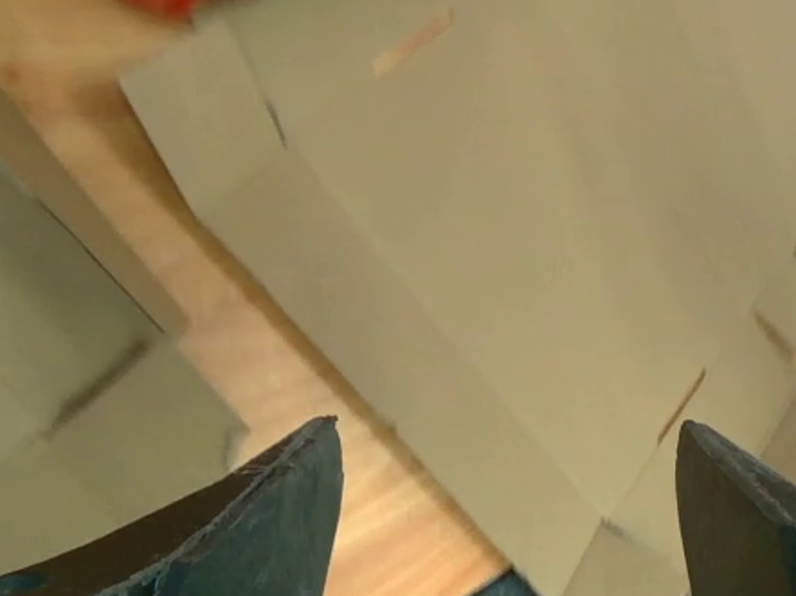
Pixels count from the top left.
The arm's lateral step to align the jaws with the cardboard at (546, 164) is 0.018 metres to the right.
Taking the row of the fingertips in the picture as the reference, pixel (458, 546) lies below it.
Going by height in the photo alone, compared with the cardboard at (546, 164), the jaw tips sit lower.
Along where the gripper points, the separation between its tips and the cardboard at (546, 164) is 0.262 metres.
